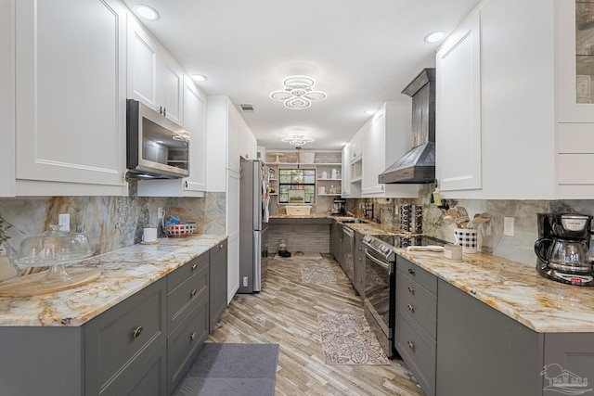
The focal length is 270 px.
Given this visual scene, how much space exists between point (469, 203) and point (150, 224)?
2915mm

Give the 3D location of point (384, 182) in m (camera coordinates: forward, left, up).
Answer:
(2.90, -0.95, 0.17)

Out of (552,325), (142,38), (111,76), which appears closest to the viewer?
(552,325)

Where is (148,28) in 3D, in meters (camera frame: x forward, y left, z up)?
(1.86, 1.04, 1.18)

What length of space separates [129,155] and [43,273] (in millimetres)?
752

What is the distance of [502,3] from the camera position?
141cm

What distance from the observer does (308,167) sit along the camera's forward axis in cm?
640

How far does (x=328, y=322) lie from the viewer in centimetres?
283

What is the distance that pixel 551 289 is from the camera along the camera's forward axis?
46.9 inches

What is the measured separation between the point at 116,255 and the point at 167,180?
0.72 meters

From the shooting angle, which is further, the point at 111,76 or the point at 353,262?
the point at 353,262

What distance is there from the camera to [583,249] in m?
1.25

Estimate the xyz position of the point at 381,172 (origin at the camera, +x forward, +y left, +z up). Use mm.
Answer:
(3330, -1060, 324)

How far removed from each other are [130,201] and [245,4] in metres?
1.78

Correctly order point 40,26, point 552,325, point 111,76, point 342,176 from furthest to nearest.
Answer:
point 342,176 > point 111,76 > point 40,26 > point 552,325

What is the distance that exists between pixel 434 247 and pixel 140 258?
2.15m

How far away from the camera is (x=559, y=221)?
51.5 inches

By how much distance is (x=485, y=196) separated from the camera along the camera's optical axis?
1570mm

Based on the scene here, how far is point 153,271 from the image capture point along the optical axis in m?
1.49

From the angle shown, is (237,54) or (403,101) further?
(403,101)

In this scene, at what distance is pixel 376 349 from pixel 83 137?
2575 millimetres

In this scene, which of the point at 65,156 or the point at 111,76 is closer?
the point at 65,156

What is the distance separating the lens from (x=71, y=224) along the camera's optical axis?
5.38 ft
